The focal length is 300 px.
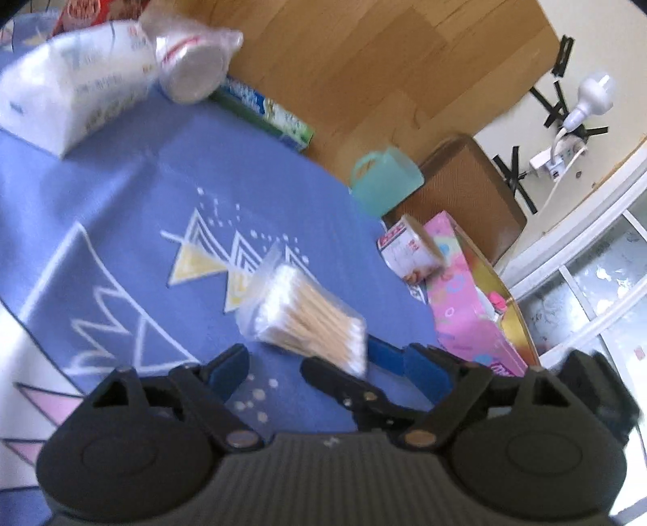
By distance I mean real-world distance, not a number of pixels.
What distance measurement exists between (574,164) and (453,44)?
445mm

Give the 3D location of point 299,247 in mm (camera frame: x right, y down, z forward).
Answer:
(-26, -19, 247)

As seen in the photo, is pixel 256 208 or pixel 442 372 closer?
pixel 442 372

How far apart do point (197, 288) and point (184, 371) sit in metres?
0.074

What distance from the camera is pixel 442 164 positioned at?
1.603 ft

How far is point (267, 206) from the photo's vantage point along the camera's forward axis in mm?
254

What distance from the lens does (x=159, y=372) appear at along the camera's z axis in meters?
0.109

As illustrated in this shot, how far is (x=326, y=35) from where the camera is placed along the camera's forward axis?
1.121 ft

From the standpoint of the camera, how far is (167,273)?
0.471 ft

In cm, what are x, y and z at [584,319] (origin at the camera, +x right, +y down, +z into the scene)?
(62.0, 12.1, 52.2)

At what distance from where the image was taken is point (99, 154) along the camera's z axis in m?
0.144

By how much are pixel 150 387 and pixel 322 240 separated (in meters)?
0.225

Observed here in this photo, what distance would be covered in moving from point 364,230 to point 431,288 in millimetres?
122

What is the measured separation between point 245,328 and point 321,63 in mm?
411

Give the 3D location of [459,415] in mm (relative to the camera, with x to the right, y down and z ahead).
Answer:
(33, 37, 64)

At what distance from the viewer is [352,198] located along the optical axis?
0.440 m

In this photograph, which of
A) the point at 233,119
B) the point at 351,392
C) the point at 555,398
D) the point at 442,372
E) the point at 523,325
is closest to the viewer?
the point at 555,398

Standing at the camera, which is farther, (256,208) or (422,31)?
(422,31)

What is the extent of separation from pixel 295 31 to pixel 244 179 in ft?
0.923

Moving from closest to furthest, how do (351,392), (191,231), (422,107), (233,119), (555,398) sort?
1. (555,398)
2. (351,392)
3. (191,231)
4. (233,119)
5. (422,107)

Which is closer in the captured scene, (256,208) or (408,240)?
(256,208)

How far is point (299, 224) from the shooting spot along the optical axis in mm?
275

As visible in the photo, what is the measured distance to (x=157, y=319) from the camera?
0.125 metres
